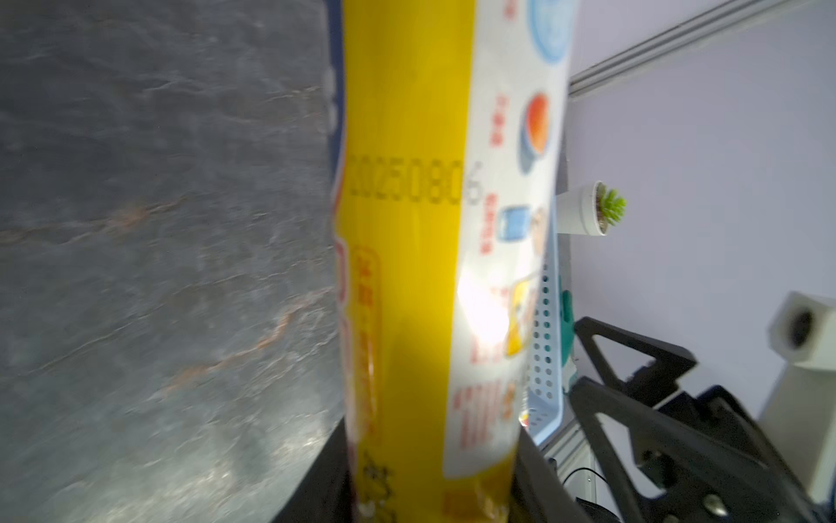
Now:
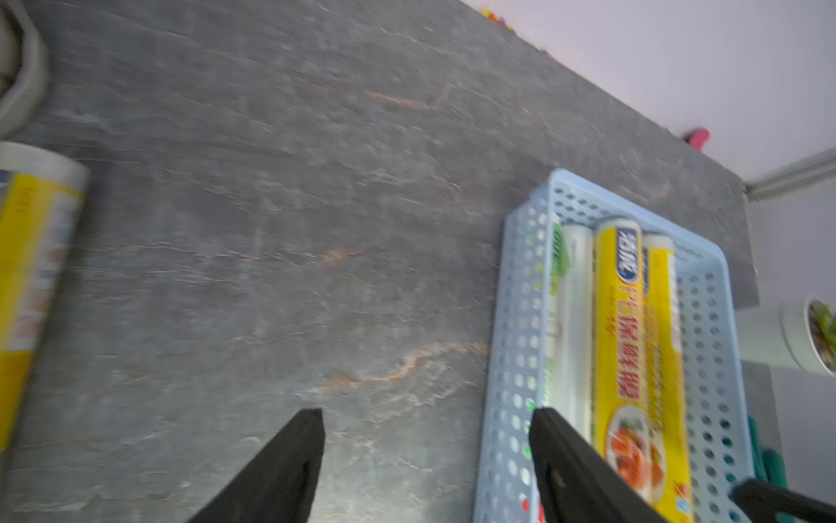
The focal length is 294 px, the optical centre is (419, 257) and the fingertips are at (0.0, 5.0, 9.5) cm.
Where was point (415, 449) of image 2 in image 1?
[305, 400]
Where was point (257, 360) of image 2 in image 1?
[32, 396]
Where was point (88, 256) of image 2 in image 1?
out of view
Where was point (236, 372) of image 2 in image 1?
[1, 425]
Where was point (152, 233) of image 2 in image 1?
out of view
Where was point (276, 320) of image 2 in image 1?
[45, 335]
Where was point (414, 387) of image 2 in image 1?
[292, 345]
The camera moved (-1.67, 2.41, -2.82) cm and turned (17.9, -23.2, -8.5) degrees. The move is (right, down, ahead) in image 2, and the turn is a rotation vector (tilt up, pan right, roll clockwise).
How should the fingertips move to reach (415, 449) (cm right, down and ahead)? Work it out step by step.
Match in image 1: (305, 400)
Lens distortion: small
Corrected for the turn = (305, 400) rotated by (-17.9, 23.2, 8.5) degrees = (390, 503)
Shift in y = 503 − 449 = 54 px
Pixels from centre = 503 − 257 = 246 px
Depth = (focal length × move down − pixels from centre × move ahead) ÷ shift = (294 × 2.41 − 246 × (-2.82)) ÷ 54 = (708.54 − (-693.72)) ÷ 54 = 1402.26 ÷ 54 = 26.0 cm
Right of the camera ≈ -0.4 cm
Down from the camera ≈ 16.0 cm
From the fingertips = (right, down, depth) − fingertips = (-0.4, 16.0, 26.0) − (0.0, 5.0, 9.5) = (-0.4, 11.0, 16.5) cm
Would closing now pinch that exact spot? no
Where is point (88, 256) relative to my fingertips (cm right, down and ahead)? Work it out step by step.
Match in image 1: out of view, so can't triangulate
Estimated depth ≈ 20.3 cm
Right of the camera ≈ -23.0 cm
Down from the camera ≈ 0.0 cm
From the fingertips = (right, down, depth) − fingertips = (-23.0, 0.0, 20.3) − (0.0, 5.0, 9.5) = (-23.0, -5.0, 10.8) cm
Would closing now pinch that exact spot? no
